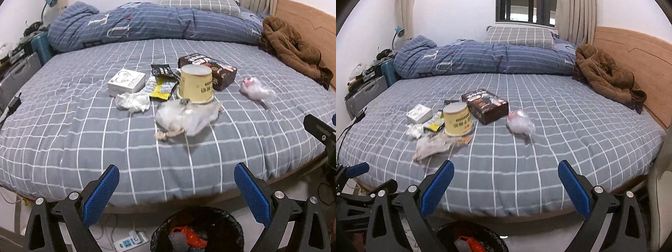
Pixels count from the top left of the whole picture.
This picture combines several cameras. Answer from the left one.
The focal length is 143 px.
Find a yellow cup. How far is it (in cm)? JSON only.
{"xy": [195, 84], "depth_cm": 27.5}
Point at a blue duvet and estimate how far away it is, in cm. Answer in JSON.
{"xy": [154, 25], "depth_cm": 68.1}
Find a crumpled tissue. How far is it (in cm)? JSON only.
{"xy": [132, 101], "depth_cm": 28.2}
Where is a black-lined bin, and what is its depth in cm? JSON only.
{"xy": [196, 241], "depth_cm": 46.1}
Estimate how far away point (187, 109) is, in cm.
23.7
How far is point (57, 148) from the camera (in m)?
0.211
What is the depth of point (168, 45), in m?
0.676
